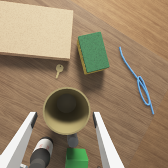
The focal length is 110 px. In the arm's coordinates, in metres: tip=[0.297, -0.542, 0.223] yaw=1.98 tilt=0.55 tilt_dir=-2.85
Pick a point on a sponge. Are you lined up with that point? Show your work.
Sponge: pixel (92, 53)
Spot straight below the gripper: (65, 100)
Gap right in the image ≈ 0.070 m
Gap up in the image ≈ 0.124 m
Image right, in the arm's axes = (cos(yaw), sin(yaw)) = (cos(1.98), sin(1.98)) = (-0.398, 0.917)
Image up, in the arm's axes = (-sin(yaw), cos(yaw)) = (-0.917, -0.398)
Move = gap right · image right + gap up · image up = 0.070 · (-0.398, 0.917) + 0.124 · (-0.917, -0.398) = (-0.142, 0.015) m
New position = tip + move = (0.297, -0.542) + (-0.142, 0.015) = (0.155, -0.527) m
Distance to move = √((-0.142)² + 0.015²) = 0.143 m
Lined up (within 0.02 m)? 0.143 ≥ 0.02, so no
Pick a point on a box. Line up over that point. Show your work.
Box: pixel (30, 30)
Spot straight below the gripper: (65, 100)
Gap right in the image ≈ -0.089 m
Gap up in the image ≈ 0.182 m
Image right, in the arm's axes = (cos(yaw), sin(yaw)) = (cos(1.98), sin(1.98)) = (-0.398, 0.917)
Image up, in the arm's axes = (-sin(yaw), cos(yaw)) = (-0.917, -0.398)
Move = gap right · image right + gap up · image up = -0.089 · (-0.398, 0.917) + 0.182 · (-0.917, -0.398) = (-0.131, -0.154) m
New position = tip + move = (0.297, -0.542) + (-0.131, -0.154) = (0.166, -0.696) m
Distance to move = √((-0.131)² + (-0.154)²) = 0.202 m
Lined up before moving (within 0.02 m)? 0.202 ≥ 0.02, so no
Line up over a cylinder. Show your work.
Cylinder: pixel (72, 140)
Spot straight below the gripper: (65, 100)
Gap right in the image ≈ 0.017 m
Gap up in the image ≈ -0.089 m
Image right, in the arm's axes = (cos(yaw), sin(yaw)) = (cos(1.98), sin(1.98)) = (-0.398, 0.917)
Image up, in the arm's axes = (-sin(yaw), cos(yaw)) = (-0.917, -0.398)
Move = gap right · image right + gap up · image up = 0.017 · (-0.398, 0.917) + (-0.089) · (-0.917, -0.398) = (0.075, 0.051) m
New position = tip + move = (0.297, -0.542) + (0.075, 0.051) = (0.372, -0.491) m
Distance to move = √(0.075² + 0.051²) = 0.091 m
Lined up before moving (within 0.02 m)? 0.091 ≥ 0.02, so no
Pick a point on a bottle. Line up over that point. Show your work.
Bottle: pixel (40, 157)
Spot straight below the gripper: (65, 100)
Gap right in the image ≈ -0.049 m
Gap up in the image ≈ -0.106 m
Image right, in the arm's axes = (cos(yaw), sin(yaw)) = (cos(1.98), sin(1.98)) = (-0.398, 0.917)
Image up, in the arm's axes = (-sin(yaw), cos(yaw)) = (-0.917, -0.398)
Move = gap right · image right + gap up · image up = -0.049 · (-0.398, 0.917) + (-0.106) · (-0.917, -0.398) = (0.117, -0.003) m
New position = tip + move = (0.297, -0.542) + (0.117, -0.003) = (0.414, -0.545) m
Distance to move = √(0.117² + (-0.003)²) = 0.117 m
Lined up before moving (within 0.02 m)? 0.117 ≥ 0.02, so no
